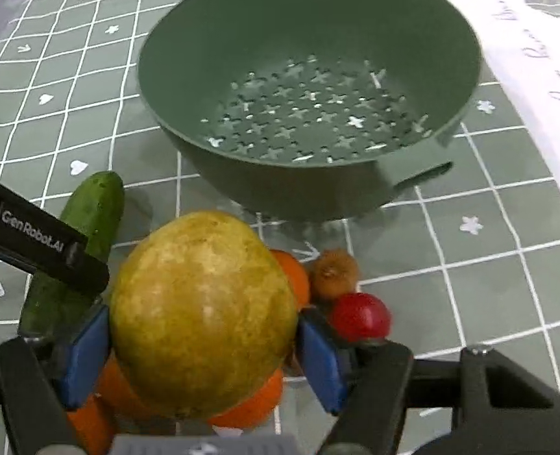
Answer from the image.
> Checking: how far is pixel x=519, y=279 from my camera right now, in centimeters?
25.1 centimeters
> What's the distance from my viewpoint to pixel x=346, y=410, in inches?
2.9 inches
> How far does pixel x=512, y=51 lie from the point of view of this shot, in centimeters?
35.8 centimeters
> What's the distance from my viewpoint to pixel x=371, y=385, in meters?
0.082 meters
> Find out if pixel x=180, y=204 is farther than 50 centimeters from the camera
no
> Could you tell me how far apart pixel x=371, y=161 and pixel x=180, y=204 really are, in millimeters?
142 millimeters
